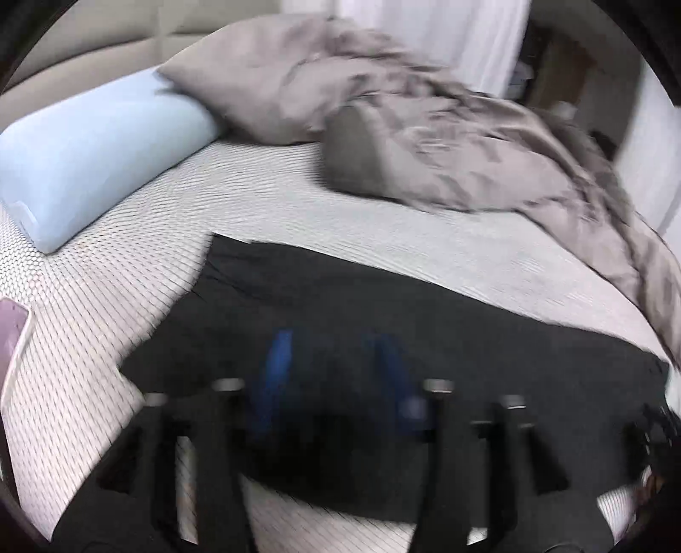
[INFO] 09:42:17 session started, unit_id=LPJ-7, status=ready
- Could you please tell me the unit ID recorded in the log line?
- LPJ-7
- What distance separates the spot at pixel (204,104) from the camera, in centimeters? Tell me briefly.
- Depth: 37.3 cm.
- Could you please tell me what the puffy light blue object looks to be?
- A pillow
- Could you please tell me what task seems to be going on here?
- Folding or spreading out a garment
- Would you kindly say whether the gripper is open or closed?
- The gripper is open.
